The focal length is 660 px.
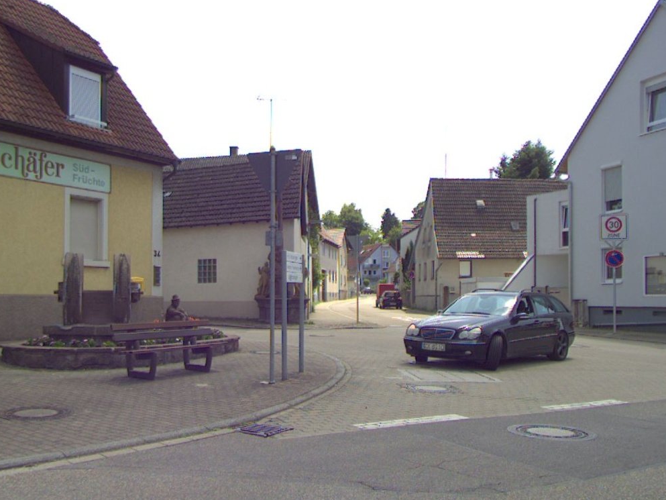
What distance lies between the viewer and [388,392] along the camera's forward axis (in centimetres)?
875

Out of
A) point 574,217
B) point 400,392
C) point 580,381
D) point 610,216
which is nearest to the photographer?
point 400,392

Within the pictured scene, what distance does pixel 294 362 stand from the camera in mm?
10845

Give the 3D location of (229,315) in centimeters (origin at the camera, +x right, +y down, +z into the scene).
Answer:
(-421, 255, 2639)

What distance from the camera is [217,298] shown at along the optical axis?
27346 mm

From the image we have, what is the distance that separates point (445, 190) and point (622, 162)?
2413 cm

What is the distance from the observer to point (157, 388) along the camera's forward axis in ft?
26.7

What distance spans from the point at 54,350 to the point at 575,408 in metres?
7.55

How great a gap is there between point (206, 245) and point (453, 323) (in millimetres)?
17138

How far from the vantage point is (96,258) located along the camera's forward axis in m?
16.3

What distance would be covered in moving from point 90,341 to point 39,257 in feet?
17.4

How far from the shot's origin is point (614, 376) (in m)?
11.2

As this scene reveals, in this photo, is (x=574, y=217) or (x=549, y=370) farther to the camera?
(x=574, y=217)

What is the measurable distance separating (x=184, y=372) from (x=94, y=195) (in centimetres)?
862

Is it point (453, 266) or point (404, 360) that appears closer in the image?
point (404, 360)

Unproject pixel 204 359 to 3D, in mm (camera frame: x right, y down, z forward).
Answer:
(-2004, 1635, 10074)

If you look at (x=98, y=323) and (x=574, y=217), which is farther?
(x=574, y=217)

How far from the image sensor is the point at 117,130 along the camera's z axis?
17.0 meters

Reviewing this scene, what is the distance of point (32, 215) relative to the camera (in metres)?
14.8

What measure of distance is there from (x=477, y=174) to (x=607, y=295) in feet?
84.4

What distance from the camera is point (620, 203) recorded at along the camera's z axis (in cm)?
2644

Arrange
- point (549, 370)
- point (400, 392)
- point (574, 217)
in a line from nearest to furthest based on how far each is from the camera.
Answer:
point (400, 392)
point (549, 370)
point (574, 217)

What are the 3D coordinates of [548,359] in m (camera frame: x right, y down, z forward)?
(4.11, 2.05, 13.28)
